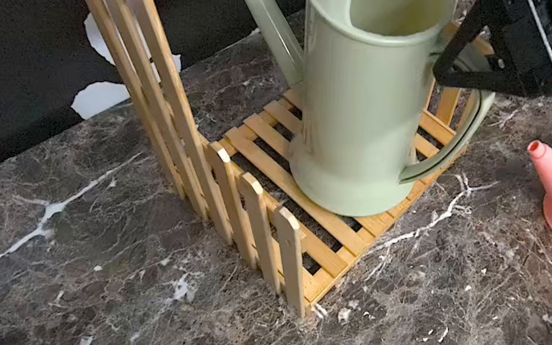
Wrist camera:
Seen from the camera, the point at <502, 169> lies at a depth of 50.6 centimeters.
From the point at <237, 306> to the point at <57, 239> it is 19.3 centimeters.
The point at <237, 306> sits 43.7 centimeters from the camera.
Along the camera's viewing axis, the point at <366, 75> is 32.5 centimeters out.
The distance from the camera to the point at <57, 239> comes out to 50.0 centimeters.
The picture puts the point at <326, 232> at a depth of 46.8 centimeters.
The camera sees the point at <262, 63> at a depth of 63.5 centimeters.
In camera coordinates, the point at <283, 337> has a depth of 41.3 centimeters.
